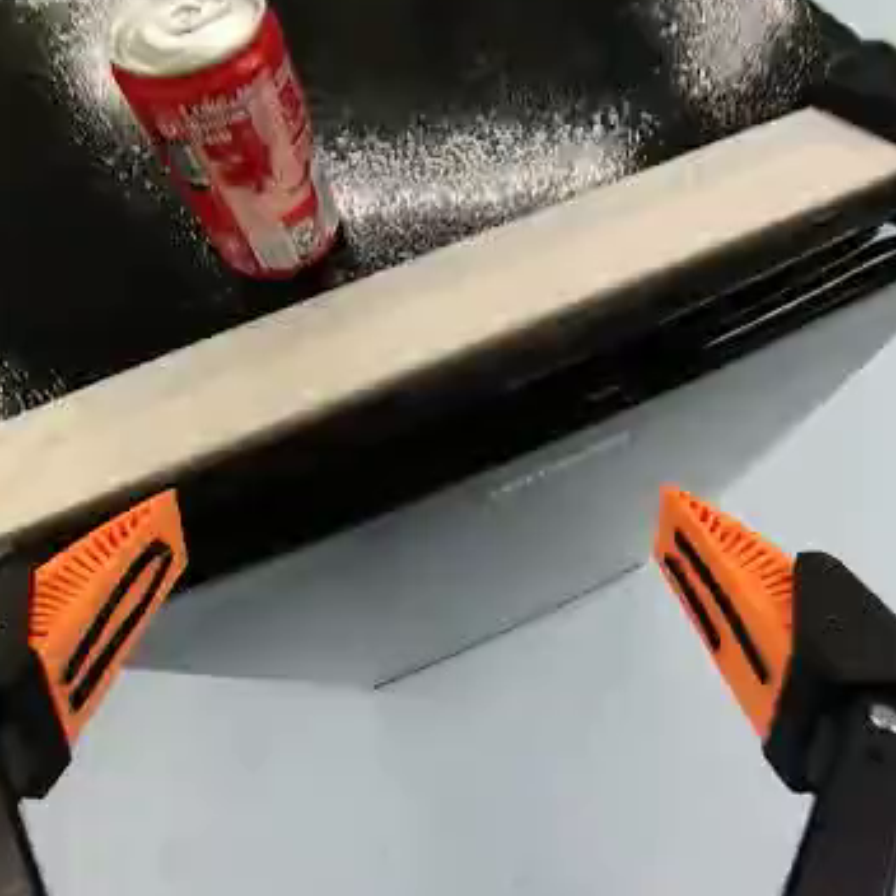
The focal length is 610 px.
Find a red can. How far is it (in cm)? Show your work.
Position in the image: (232, 146)
Edge pixels: (158, 159), (298, 81)
Apparent span = √((298 − 158)² + (159 − 81)²) = 160 px
Actual span ≈ 5.7 cm
Depth = focal length × actual span / apparent span = 610 × 5.7 / 160 = 21.7 cm
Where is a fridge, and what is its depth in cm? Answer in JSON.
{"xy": [525, 6], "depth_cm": 35.1}
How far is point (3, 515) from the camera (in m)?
0.228
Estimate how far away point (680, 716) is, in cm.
85.5
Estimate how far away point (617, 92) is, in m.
0.307
